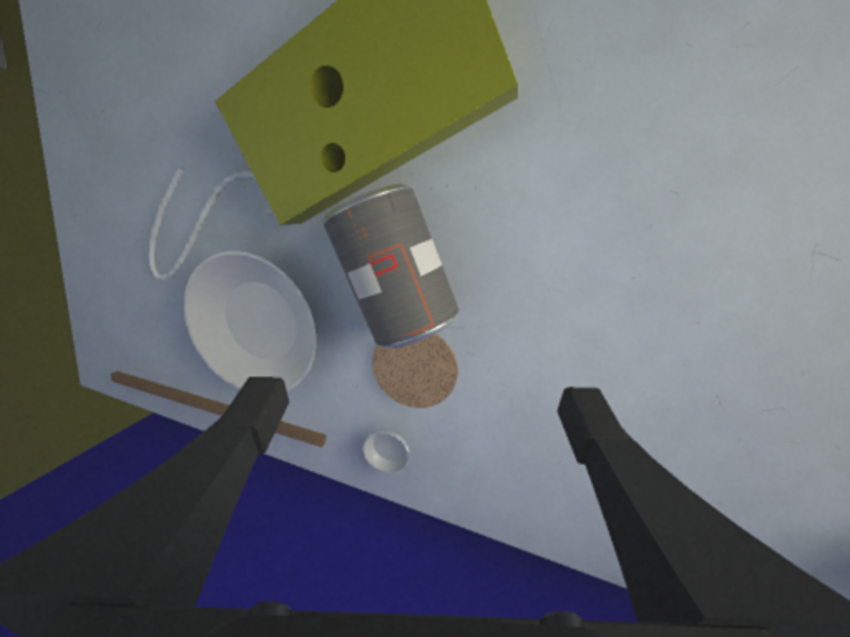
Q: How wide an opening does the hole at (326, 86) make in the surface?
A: Approx. 3 cm
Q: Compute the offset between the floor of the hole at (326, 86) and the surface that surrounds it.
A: Approx. 3 cm
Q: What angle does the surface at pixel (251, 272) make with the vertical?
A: Approx. 59 deg
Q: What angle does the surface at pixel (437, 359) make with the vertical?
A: Approx. 90 deg
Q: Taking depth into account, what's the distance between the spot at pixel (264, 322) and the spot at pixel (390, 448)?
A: Approx. 19 cm
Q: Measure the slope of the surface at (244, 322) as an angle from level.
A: Approx. 0 deg
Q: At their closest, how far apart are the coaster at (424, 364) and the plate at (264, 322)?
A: Approx. 5 cm
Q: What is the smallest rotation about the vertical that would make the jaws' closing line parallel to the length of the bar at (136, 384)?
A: Approx. 7 deg
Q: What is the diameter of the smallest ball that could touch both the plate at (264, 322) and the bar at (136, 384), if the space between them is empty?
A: Approx. 5 cm
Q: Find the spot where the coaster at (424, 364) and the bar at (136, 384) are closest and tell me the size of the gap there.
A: Approx. 10 cm
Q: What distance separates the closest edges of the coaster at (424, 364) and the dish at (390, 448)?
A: Approx. 3 cm
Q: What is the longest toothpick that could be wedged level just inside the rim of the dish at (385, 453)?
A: Approx. 5 cm
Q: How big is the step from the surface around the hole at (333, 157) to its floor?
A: Approx. 3 cm
